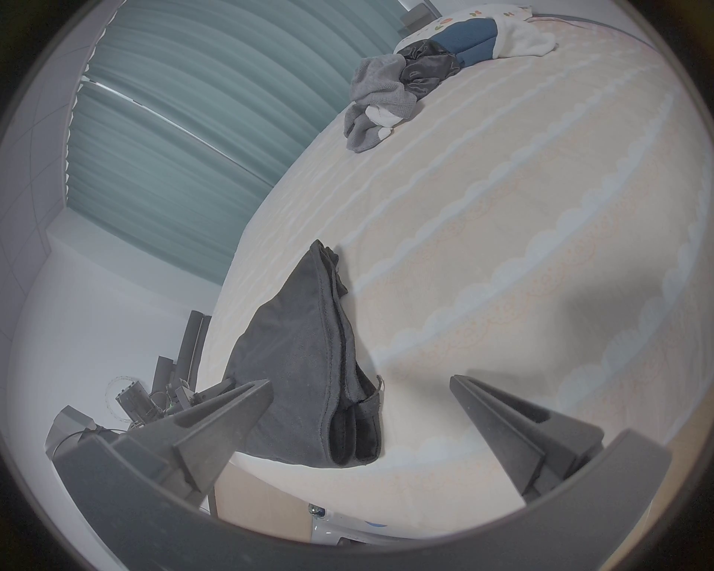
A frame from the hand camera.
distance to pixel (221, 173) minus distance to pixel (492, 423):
121 cm
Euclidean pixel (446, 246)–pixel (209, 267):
267 cm
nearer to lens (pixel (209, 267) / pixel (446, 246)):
pixel (446, 246)
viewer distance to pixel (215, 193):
138 cm
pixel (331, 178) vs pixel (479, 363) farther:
pixel (331, 178)
